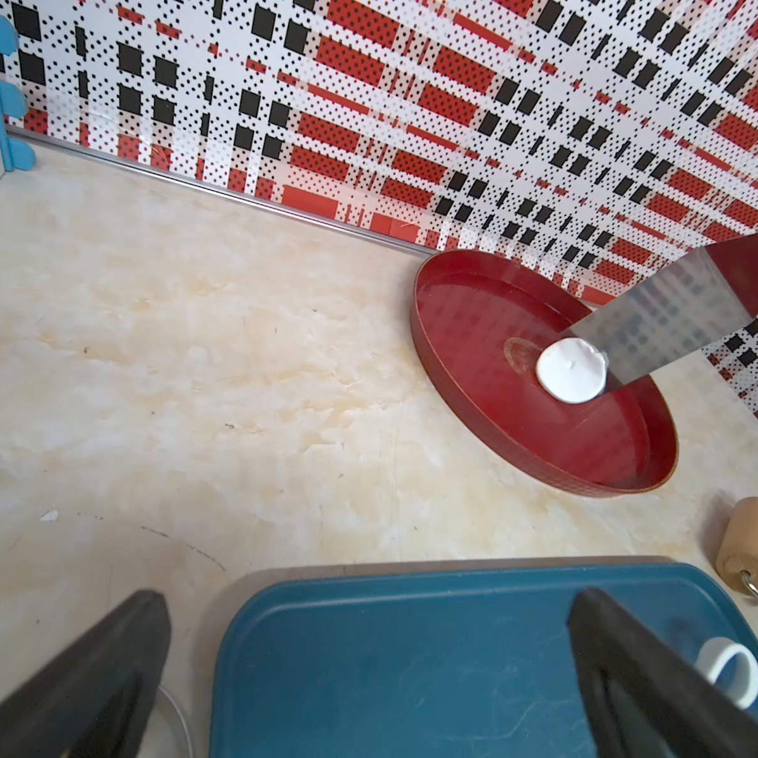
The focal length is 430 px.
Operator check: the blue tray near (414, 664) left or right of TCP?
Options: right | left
right
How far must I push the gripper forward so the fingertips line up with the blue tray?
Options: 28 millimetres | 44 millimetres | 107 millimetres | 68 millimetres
68 millimetres
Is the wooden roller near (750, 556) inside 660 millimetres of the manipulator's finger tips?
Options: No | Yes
Yes
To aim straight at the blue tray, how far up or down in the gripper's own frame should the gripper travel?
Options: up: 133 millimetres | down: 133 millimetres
down: 133 millimetres
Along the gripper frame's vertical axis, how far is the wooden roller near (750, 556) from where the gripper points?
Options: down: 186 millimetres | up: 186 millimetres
down: 186 millimetres
